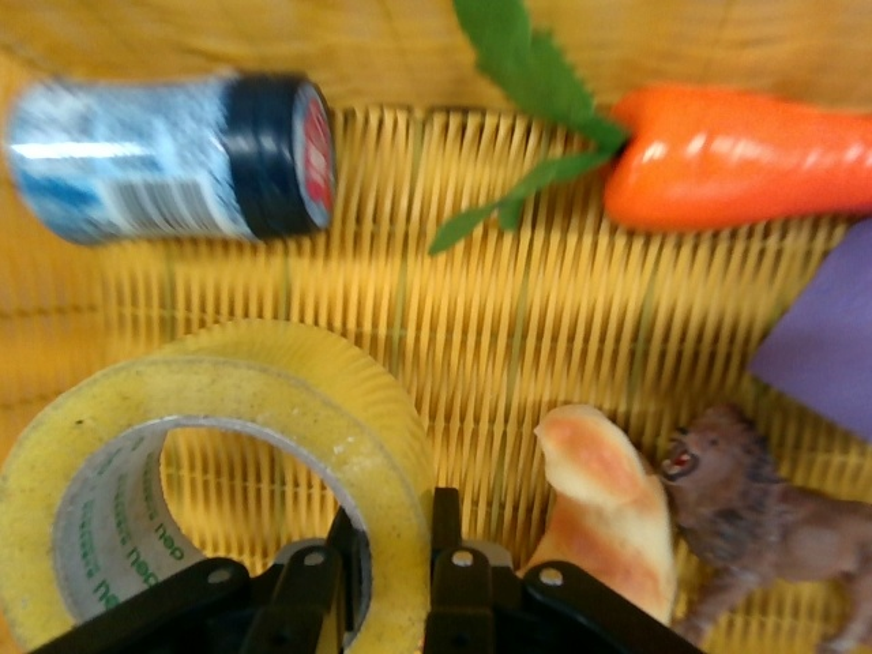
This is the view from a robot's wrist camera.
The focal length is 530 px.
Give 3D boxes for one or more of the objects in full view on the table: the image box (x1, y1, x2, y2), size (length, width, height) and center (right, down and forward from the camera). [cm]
blue bottle: [5, 75, 335, 244]; [7.9, 4.4, 5.2]; [-7.3, -5.0, 16.4] cm

